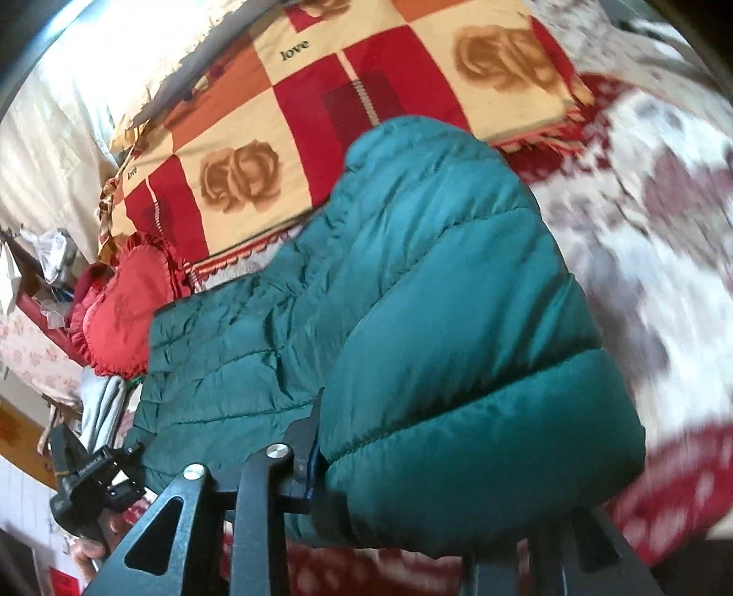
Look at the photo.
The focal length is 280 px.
Input: Is the spot at (482, 186) further back in the scene than the spot at (276, 458)? True or false?
Output: True.
Input: Checking: how far is the spot at (281, 150) from my camera right now? Answer in a sentence.
Output: The distance between the lens and the spot at (281, 150) is 41.1 centimetres.
Input: Tell me the distance from the camera to the spot at (266, 107). Answer in a sentence.
Output: Measured from the camera, the spot at (266, 107) is 37.2 centimetres away.
Input: the depth at the spot at (180, 305)? Answer in a sentence.
Output: The spot at (180, 305) lies at roughly 29.8 centimetres from the camera.
